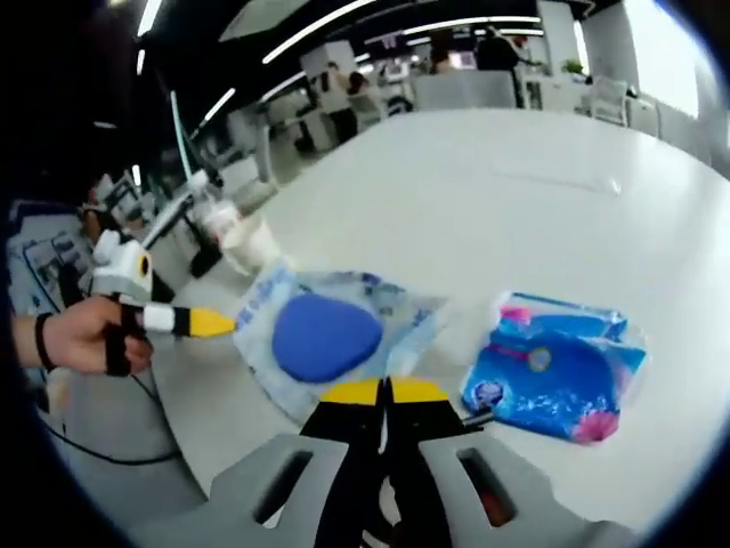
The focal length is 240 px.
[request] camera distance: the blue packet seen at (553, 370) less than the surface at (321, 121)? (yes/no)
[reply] yes
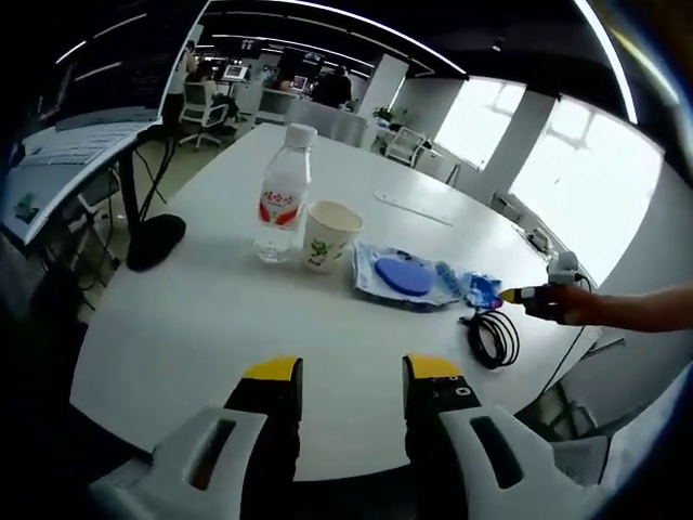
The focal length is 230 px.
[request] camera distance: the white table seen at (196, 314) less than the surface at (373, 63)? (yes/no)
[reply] yes
